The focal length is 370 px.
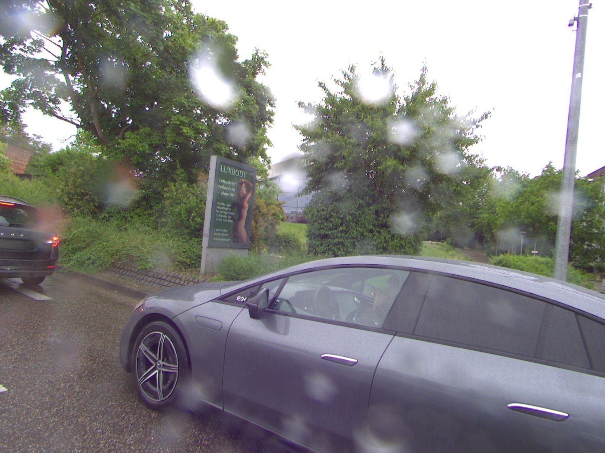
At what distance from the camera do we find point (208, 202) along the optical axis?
26.9ft

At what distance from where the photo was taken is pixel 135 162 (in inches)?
420

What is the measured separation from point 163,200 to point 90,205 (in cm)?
244

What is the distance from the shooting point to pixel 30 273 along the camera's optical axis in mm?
5905

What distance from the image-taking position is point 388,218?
7.45m

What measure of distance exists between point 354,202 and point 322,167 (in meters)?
1.01

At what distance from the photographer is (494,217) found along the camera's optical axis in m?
48.9

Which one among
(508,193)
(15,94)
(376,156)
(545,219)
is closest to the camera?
(376,156)

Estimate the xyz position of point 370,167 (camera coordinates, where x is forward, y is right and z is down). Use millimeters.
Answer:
(7349, 1339, -1114)

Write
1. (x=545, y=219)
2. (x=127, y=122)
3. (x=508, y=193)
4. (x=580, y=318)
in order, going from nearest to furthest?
1. (x=580, y=318)
2. (x=127, y=122)
3. (x=545, y=219)
4. (x=508, y=193)

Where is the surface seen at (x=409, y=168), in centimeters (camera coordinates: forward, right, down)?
(651, 187, -98)

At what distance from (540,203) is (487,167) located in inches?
1385

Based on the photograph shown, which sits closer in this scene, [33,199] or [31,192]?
[33,199]

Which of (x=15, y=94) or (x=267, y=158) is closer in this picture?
(x=15, y=94)

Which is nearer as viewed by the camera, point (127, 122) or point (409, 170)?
point (409, 170)

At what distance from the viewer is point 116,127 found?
13037mm

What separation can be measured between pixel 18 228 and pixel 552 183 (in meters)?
43.3

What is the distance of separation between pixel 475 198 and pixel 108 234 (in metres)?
8.69

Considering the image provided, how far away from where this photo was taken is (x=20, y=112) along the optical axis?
546 inches

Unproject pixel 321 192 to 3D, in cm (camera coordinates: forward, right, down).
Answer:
(885, 44, -77)

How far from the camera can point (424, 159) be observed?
22.7ft

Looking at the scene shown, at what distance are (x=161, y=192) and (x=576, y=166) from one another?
31.9 feet

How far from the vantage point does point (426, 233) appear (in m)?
8.13
